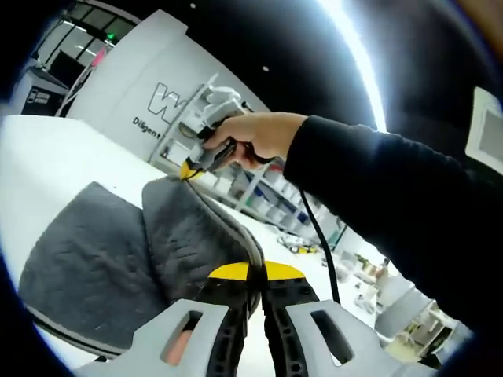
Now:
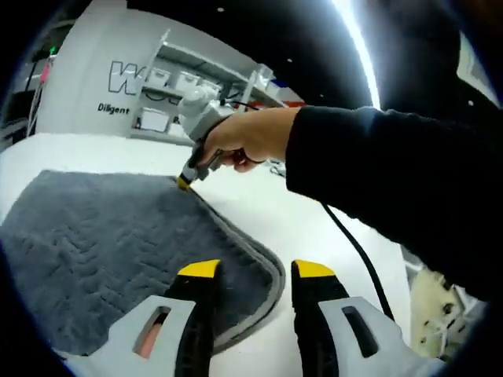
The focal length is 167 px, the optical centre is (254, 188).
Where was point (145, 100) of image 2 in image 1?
[178, 134]
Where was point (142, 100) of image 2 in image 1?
[175, 132]
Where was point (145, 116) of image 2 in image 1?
[173, 148]
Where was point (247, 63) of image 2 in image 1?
hidden
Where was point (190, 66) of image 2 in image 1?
hidden
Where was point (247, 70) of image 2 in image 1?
hidden
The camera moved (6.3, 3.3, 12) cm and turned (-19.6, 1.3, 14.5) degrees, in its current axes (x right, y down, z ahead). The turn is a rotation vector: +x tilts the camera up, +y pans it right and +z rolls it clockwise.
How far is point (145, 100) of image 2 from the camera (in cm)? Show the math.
In image 1: (178, 134)
Lens distortion: too large to triangulate
Depth by eye: about 179.7 cm
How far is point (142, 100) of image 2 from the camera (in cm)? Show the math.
In image 1: (175, 132)
Lens distortion: too large to triangulate
Depth by eye: about 175.8 cm
